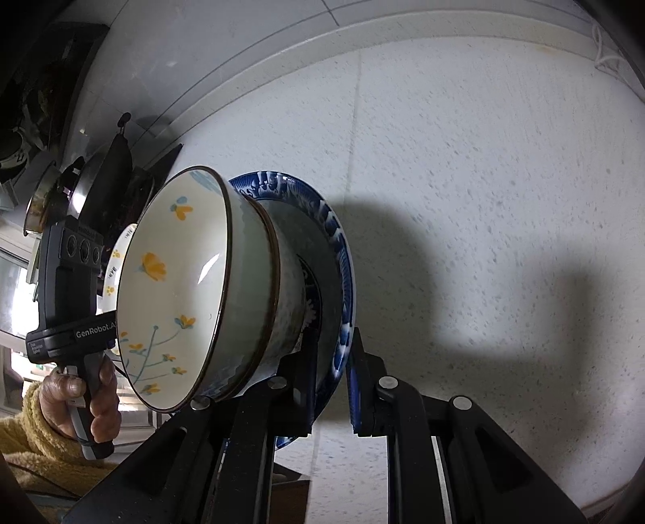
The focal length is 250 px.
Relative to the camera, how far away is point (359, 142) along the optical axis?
20.8 cm

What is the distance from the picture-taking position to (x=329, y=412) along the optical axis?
0.489ft

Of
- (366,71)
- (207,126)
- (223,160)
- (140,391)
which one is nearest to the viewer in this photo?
(140,391)

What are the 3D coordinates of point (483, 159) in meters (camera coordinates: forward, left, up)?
(0.149, -0.123, 0.087)

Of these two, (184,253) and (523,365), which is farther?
(184,253)

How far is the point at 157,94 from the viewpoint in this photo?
1.235 ft

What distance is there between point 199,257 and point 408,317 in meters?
0.139

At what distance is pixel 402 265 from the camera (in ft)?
0.523

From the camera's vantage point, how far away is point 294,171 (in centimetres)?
23.6

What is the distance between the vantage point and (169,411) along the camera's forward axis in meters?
0.079

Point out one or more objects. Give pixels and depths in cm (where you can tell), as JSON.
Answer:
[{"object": "blue plate", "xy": [337, 258]}, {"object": "flowered bowl", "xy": [177, 290], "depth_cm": 14.5}]

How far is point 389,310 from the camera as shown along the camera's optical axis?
0.508 feet

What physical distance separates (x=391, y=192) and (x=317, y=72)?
283mm

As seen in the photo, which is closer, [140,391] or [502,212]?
[140,391]

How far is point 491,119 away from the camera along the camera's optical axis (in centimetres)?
15.2

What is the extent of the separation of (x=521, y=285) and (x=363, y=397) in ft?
0.401

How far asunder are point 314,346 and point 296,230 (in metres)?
0.069

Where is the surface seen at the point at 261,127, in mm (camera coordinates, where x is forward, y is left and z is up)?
(302, 90, 205)
